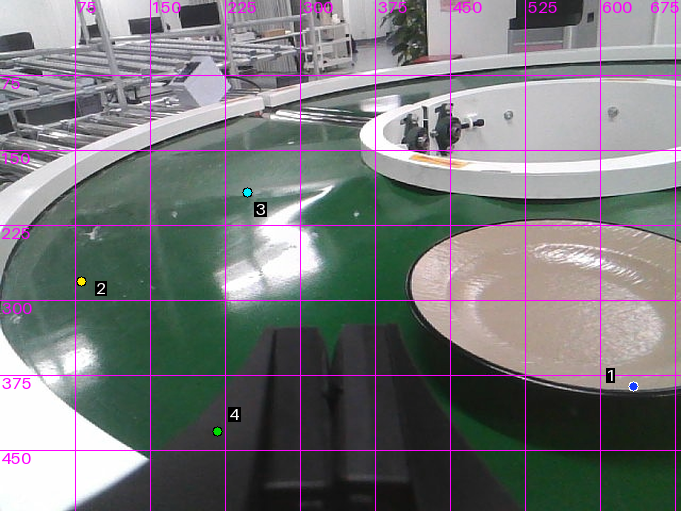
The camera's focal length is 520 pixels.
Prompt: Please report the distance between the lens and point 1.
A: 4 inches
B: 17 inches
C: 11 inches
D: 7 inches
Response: C: 11 inches

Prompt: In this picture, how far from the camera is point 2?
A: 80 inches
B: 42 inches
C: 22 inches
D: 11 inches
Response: C: 22 inches

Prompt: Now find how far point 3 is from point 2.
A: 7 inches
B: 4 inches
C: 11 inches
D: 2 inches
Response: C: 11 inches

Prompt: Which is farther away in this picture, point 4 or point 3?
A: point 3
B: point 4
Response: A: point 3

